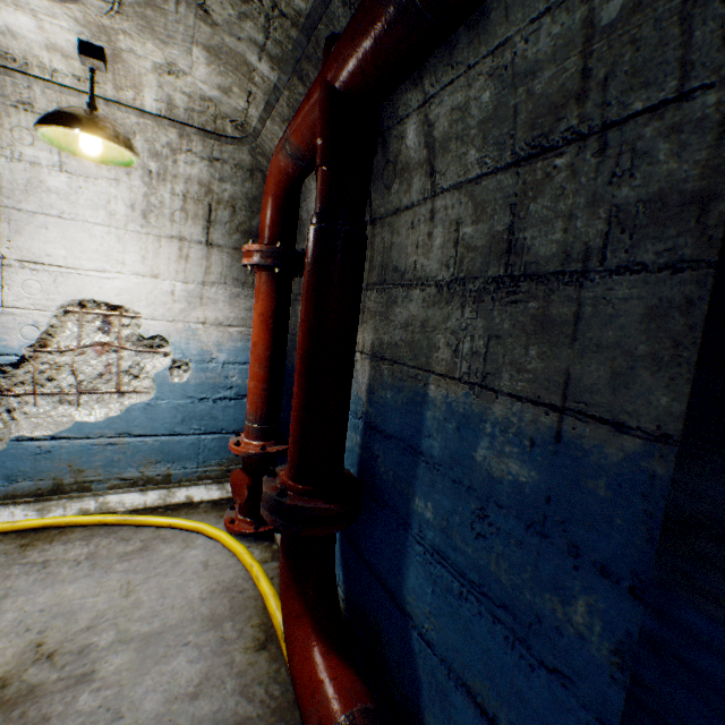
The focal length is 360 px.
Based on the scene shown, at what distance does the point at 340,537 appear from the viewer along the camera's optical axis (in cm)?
203

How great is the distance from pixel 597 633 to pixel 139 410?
3.23 meters

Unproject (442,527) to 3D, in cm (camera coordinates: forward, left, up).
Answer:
(130, -29, -59)

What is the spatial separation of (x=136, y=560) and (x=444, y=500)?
7.65 feet

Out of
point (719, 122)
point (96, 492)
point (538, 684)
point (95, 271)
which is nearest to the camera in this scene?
point (719, 122)

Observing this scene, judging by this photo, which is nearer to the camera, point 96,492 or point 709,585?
point 709,585

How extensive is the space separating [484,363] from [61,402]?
123 inches

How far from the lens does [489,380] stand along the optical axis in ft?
3.73

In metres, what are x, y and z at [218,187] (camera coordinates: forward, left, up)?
(2.88, 1.15, 1.39)

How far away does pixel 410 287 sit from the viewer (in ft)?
5.04

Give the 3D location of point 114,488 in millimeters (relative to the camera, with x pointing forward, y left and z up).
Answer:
(3004, 2051, -1047)

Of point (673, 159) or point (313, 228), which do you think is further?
point (313, 228)

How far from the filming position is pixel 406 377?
1536mm

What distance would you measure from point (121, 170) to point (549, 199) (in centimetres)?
293

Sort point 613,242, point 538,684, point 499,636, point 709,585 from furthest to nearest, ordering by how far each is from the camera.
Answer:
point 499,636 → point 538,684 → point 613,242 → point 709,585

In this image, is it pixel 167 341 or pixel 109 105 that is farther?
pixel 167 341

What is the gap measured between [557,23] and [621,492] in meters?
1.12

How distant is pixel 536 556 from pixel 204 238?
3120 mm

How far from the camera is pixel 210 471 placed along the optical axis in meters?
3.34

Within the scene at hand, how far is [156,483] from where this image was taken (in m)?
3.14

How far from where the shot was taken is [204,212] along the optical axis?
295 centimetres

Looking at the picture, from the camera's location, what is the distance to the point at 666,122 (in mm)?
742

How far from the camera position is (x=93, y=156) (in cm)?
217
